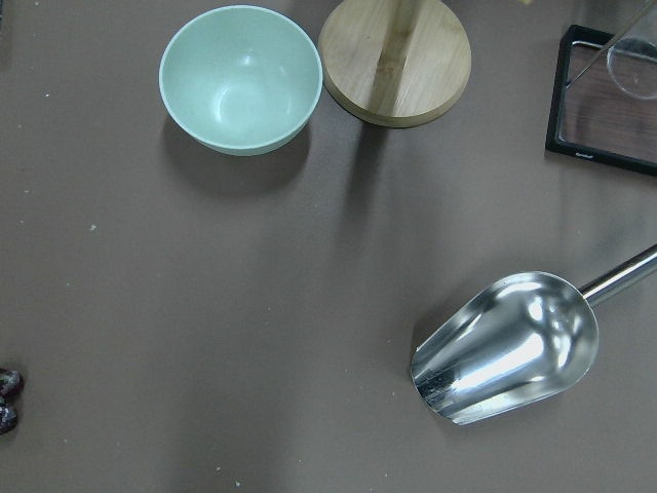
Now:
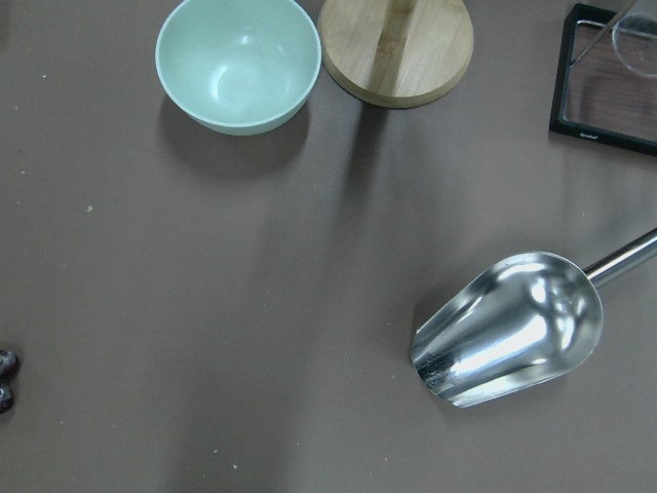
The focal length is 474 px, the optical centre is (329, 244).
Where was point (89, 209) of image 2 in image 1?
[93, 227]
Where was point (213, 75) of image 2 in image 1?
[215, 96]
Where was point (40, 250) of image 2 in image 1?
[44, 268]
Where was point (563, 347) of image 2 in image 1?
[559, 365]
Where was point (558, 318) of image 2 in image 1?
[555, 336]
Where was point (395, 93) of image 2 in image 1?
[395, 113]
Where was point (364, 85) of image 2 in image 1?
[364, 105]
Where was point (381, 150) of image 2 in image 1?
[381, 169]
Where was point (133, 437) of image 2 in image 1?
[137, 454]
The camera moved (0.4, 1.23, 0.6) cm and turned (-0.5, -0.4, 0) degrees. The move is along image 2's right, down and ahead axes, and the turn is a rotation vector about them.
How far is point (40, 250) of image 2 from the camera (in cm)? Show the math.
In image 1: (44, 268)
Lens distortion: small
Corrected for the turn = (44, 268) rotated by (0.5, 0.4, 0) degrees = (49, 264)
Shift in y = 264 - 250 = 14 px
Pixels from centre = 264 - 244 = 20 px
Depth = (focal length * move down - pixels from centre * move ahead) / shift = (474 * 1.23 - 20 * 0.6) / 14 = (583.02 - 12) / 14 = 571.02 / 14 = 40.8 cm
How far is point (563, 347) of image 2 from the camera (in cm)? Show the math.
In image 1: (559, 365)
Lens distortion: small
Corrected for the turn = (559, 365) rotated by (0.5, 0.4, 0) degrees = (563, 361)
Shift in y = 361 - 347 = 14 px
Pixels from centre = 361 - 244 = 117 px
Depth = (focal length * move down - pixels from centre * move ahead) / shift = (474 * 1.23 - 117 * 0.6) / 14 = (583.02 - 70.2) / 14 = 512.82 / 14 = 36.6 cm
